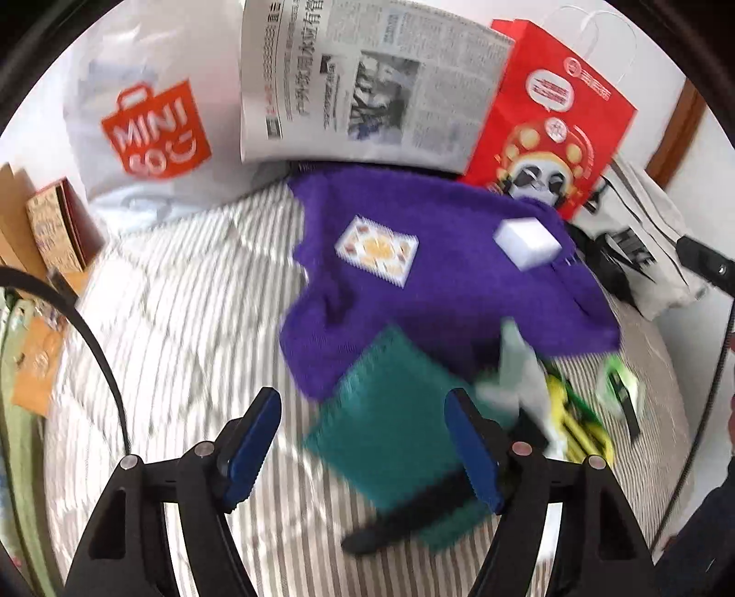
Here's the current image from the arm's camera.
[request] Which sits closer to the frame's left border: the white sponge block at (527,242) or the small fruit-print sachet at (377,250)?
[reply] the small fruit-print sachet
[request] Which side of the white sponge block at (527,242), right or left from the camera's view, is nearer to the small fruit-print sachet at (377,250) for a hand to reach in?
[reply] left
